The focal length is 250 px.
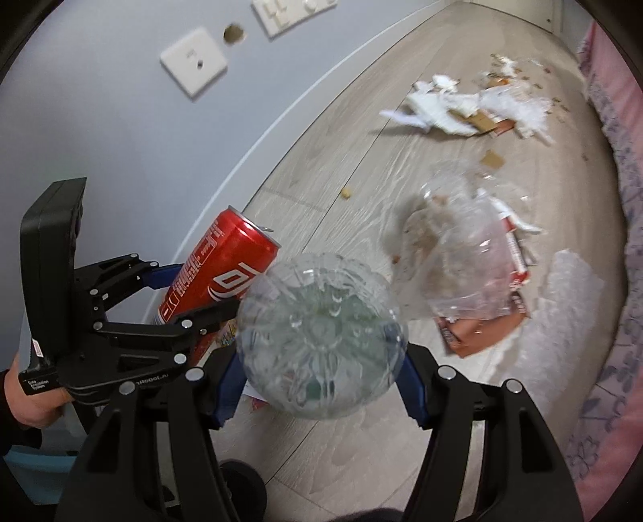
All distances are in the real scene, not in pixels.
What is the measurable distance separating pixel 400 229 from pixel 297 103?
0.343 metres

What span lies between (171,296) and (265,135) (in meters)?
0.381

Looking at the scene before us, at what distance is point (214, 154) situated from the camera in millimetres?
362

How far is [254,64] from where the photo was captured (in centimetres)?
31.2

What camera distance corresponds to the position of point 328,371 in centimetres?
7.9

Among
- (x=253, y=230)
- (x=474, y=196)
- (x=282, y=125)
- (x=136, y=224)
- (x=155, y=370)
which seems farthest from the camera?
(x=282, y=125)

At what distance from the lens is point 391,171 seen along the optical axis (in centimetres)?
40.6

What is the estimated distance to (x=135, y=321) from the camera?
354 millimetres

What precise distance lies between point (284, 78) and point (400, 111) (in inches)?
10.30

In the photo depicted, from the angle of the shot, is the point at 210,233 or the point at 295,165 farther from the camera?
the point at 295,165

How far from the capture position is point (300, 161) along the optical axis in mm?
475

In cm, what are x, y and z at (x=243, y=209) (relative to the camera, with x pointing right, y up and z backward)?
(-15.2, 11.6, -47.0)

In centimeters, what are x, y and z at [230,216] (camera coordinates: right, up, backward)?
(-6.1, 3.5, -16.0)

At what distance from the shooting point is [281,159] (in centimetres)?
49.2

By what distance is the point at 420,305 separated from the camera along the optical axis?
27.1 cm

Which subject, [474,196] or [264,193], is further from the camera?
[264,193]

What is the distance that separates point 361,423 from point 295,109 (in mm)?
582

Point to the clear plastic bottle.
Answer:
(321, 337)
